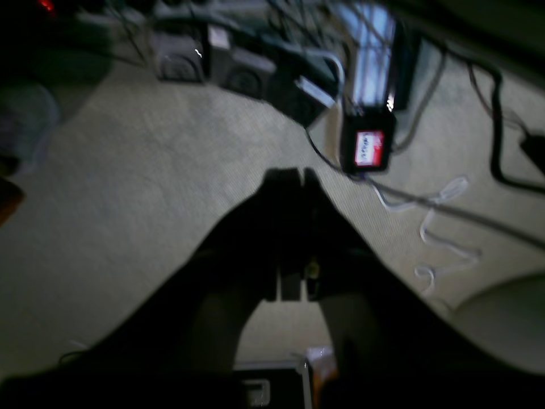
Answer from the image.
Operator: Between the surface at (86, 288) and the surface at (171, 165), how far is it in centimetres?
Robot: Approximately 54.2 cm.
Operator: What depth would a depth sensor at the camera report for the surface at (171, 165) in centimetres?
Robot: It's roughly 70.4 cm from the lens.
Operator: Which has the larger depth value, the surface at (363, 81) or the surface at (53, 328)?
Robot: It would be the surface at (53, 328).
Operator: Let me know whether the surface at (373, 113) is farther from the camera than 100 cm. Reply YES or NO.
Robot: NO.
Operator: Need depth of the surface at (438, 133) from the camera. In centimetres, please.
Robot: I'd estimate 65.5 cm.
Operator: Tell me whether the surface at (86, 288) is closer to the camera than the surface at (329, 179). Reply YES or NO.
Robot: NO.
